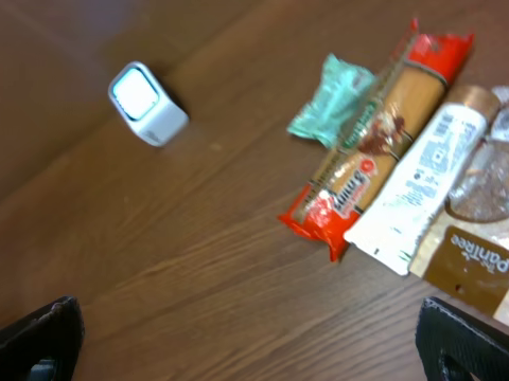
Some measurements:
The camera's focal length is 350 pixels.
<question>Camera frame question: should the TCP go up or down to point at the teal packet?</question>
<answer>up</answer>
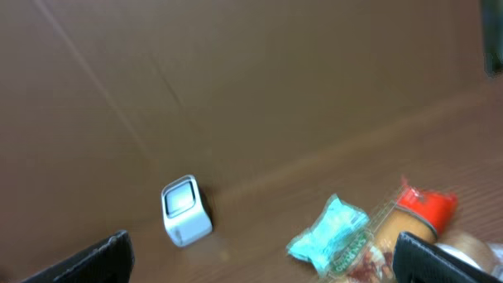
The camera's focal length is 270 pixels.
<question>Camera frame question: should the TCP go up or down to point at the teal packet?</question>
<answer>down</answer>
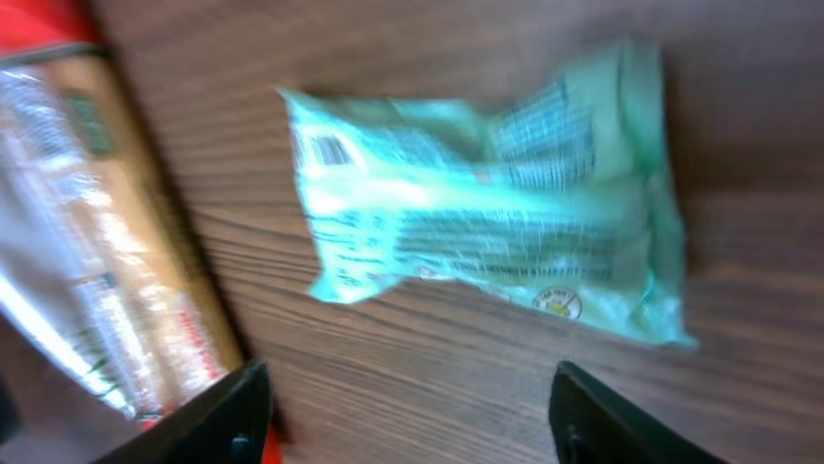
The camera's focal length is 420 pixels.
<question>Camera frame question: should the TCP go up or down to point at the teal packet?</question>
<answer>up</answer>
